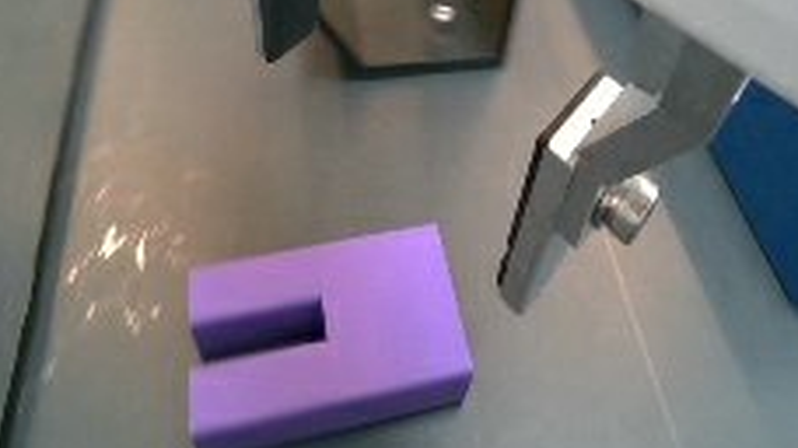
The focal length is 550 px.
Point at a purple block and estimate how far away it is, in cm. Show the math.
Pixel: (404, 316)
Edge pixels: (203, 364), (456, 306)
Span in the image = √((456 − 203)² + (364 − 306)²) = 260 px
Real span ≈ 10.1 cm
Depth = focal length × real span / span in the image = 550 × 10.1 / 260 = 21.4 cm
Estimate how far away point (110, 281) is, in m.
0.23
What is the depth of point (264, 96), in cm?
28.4
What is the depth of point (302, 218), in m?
0.25
